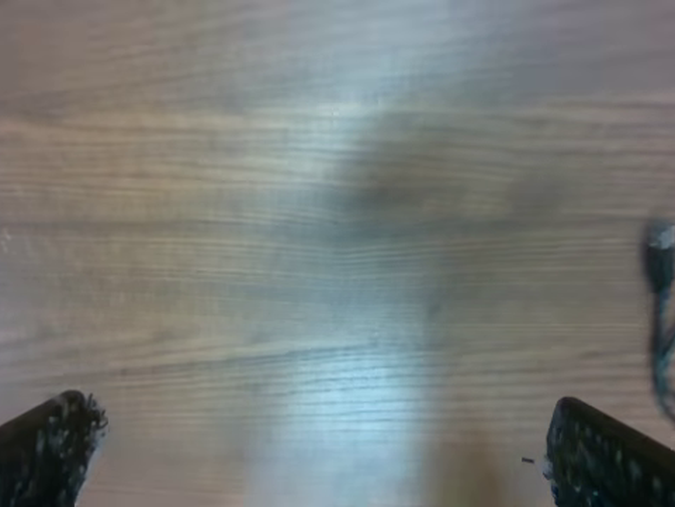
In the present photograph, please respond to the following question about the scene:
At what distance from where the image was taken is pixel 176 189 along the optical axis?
12.34 inches

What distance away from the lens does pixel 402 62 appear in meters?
0.272

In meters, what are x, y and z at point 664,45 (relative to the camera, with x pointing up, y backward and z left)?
(0.115, -0.254, -0.181)

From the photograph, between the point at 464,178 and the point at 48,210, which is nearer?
the point at 464,178

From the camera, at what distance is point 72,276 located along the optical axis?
1.131 feet

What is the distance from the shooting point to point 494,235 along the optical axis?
0.297 meters

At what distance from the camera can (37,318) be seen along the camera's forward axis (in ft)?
1.183

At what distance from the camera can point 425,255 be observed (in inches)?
12.07

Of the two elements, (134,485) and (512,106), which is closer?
(512,106)

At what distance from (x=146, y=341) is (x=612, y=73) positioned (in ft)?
1.193

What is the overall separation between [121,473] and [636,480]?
438 mm

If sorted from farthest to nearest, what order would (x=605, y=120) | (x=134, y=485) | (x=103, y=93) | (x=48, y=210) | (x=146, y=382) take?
(x=134, y=485), (x=146, y=382), (x=48, y=210), (x=103, y=93), (x=605, y=120)

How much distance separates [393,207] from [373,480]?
22.5 cm

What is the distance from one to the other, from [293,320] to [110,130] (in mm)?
183

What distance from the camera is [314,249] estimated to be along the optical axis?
0.315m

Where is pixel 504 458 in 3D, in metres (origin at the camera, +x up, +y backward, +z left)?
(-0.155, -0.347, -0.126)

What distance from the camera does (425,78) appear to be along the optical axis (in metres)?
0.273

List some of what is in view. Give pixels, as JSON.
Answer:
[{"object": "cables", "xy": [657, 261]}]
